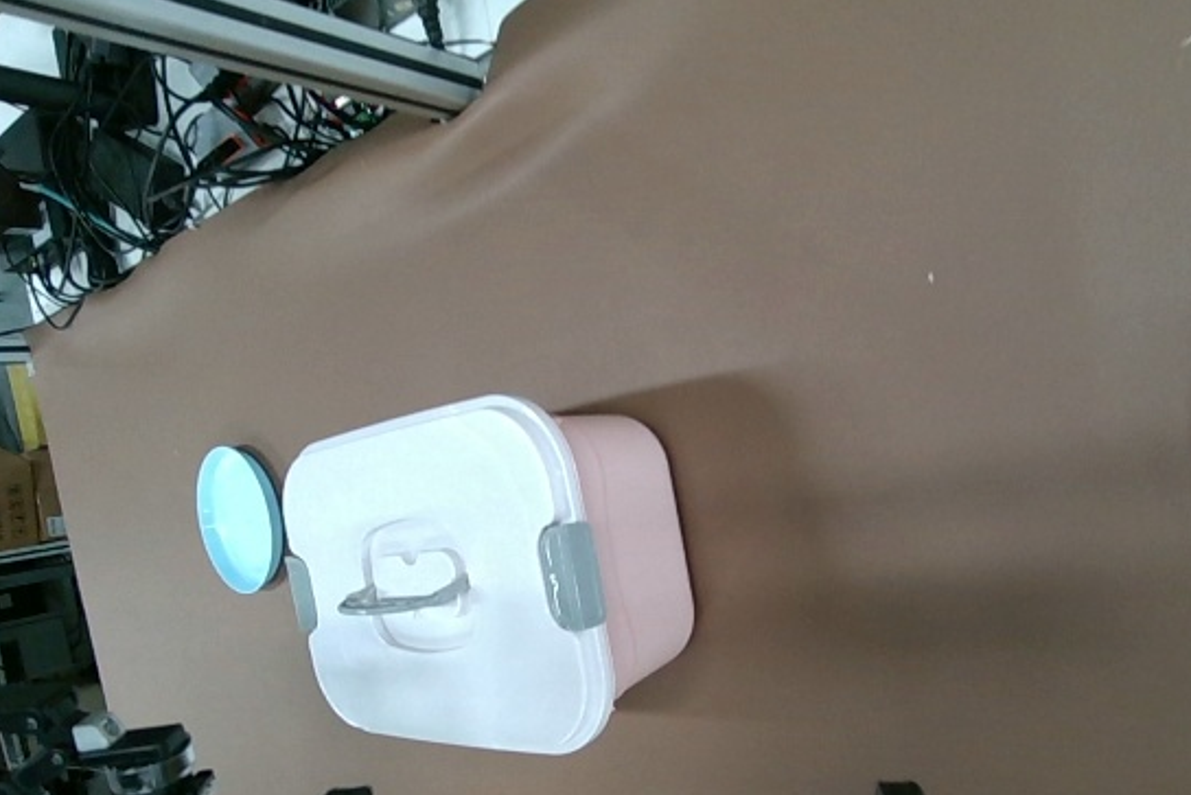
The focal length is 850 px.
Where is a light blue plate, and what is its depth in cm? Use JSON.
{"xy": [241, 515], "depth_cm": 105.2}
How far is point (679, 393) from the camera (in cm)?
63.5
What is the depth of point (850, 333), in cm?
54.8
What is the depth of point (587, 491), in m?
0.531
